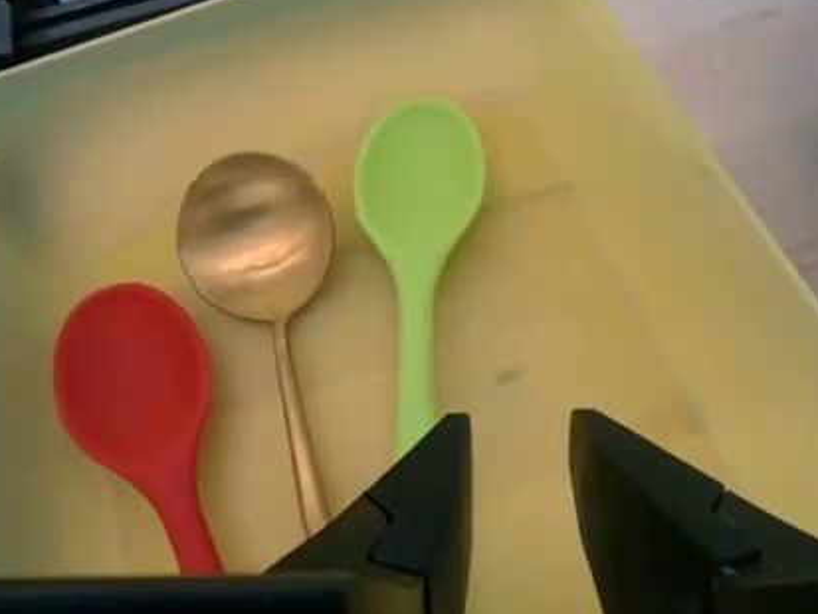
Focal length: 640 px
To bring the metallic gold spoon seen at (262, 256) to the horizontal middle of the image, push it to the right.
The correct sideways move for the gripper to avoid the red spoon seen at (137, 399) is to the right.
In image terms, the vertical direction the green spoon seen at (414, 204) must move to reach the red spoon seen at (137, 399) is down.
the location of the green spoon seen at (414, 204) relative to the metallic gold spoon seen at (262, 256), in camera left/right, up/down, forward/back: 2 in right, 1 in up and 0 in back
